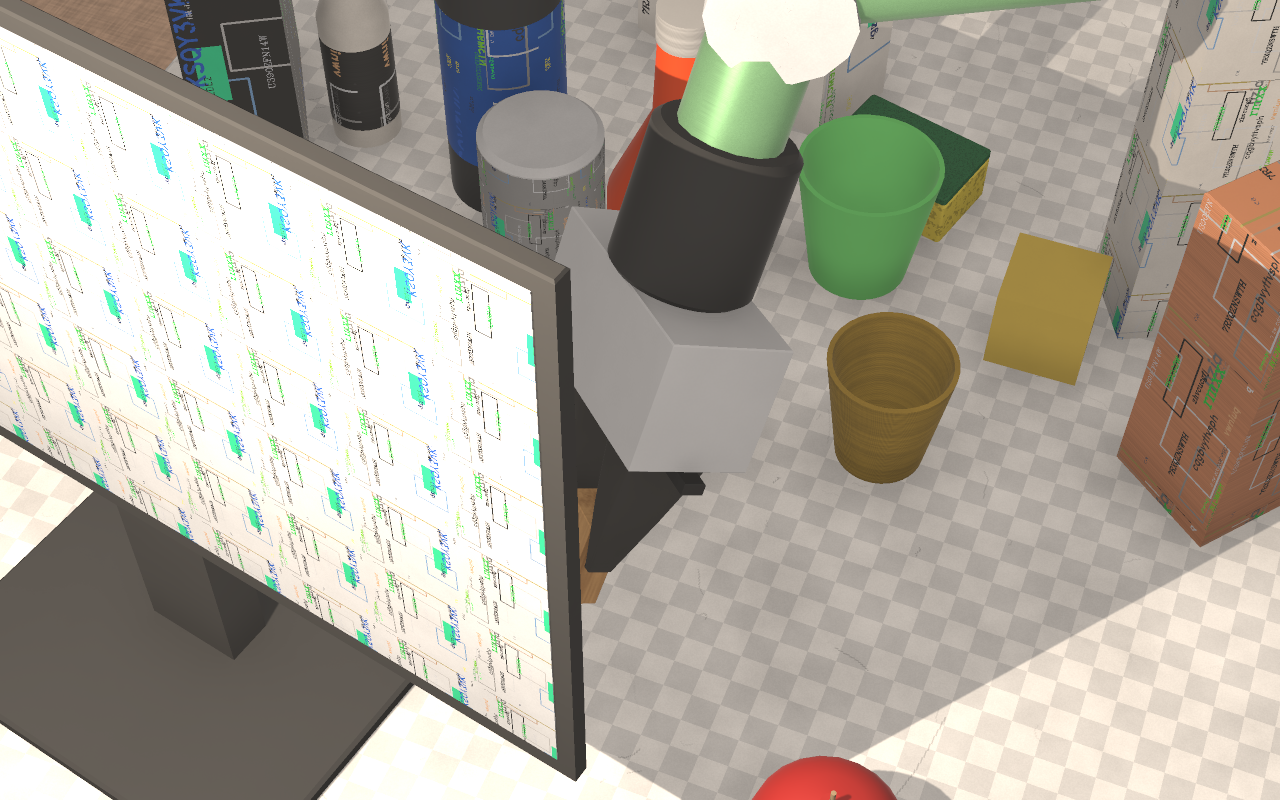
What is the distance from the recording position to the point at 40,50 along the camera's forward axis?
2.062 ft

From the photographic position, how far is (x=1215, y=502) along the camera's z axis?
3.244 ft

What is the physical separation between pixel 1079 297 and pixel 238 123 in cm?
60.4

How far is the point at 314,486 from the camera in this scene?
29.01 inches

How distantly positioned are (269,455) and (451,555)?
0.297 ft

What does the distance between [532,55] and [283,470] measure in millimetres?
416

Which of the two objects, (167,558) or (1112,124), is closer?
(167,558)

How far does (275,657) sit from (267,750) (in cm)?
5.4

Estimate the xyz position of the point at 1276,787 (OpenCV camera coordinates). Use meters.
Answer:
(0.317, 0.193, 0.927)

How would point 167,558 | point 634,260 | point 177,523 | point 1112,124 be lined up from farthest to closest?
point 1112,124 > point 167,558 > point 177,523 > point 634,260

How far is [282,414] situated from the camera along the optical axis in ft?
2.329

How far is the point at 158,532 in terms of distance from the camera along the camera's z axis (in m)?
0.897

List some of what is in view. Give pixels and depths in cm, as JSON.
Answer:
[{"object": "can", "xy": [539, 166], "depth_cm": 104.8}]

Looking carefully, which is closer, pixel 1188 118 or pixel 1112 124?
pixel 1188 118

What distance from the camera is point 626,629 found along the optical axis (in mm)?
983

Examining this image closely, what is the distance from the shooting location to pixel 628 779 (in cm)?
92.8

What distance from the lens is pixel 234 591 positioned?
92.7 cm

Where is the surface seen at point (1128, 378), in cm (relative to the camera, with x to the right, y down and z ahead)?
(28.7, -1.3, 109.6)
